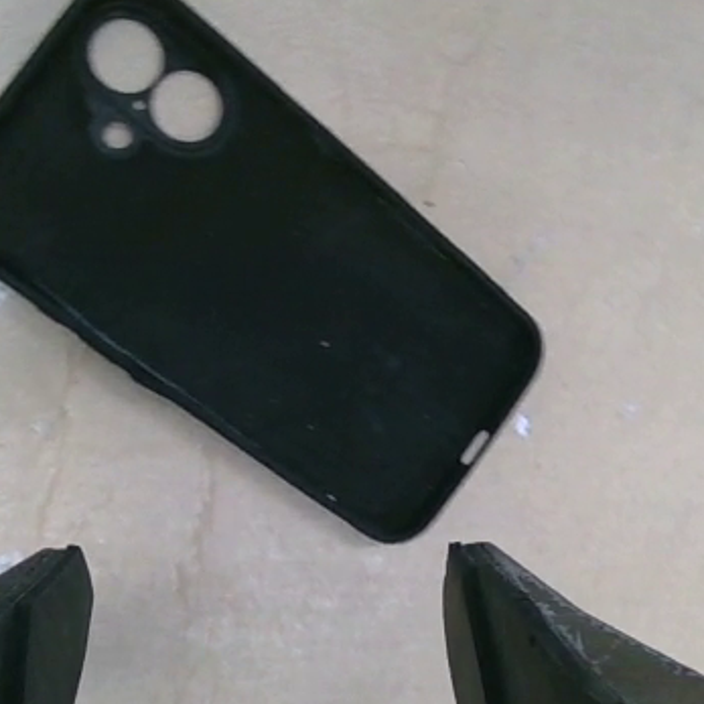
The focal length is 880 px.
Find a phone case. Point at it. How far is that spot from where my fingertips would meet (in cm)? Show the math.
Where the fingertips would meet: pixel (269, 564), depth ≈ 14.8 cm
Phone case: pixel (234, 260), depth ≈ 21.7 cm
Forward = object depth - fingertip depth = 21.7 - 14.8 = 6.9 cm
Right of the fingertips ≈ -1.2 cm
Down from the fingertips ≈ -6.4 cm
Distance = √(forward² + right² + down²) = √(6.9² + (-1.2)² + (-6.4)²) = 9.5 cm
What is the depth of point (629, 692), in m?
0.082
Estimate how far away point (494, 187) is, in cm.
24.0
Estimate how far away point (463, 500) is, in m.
0.256
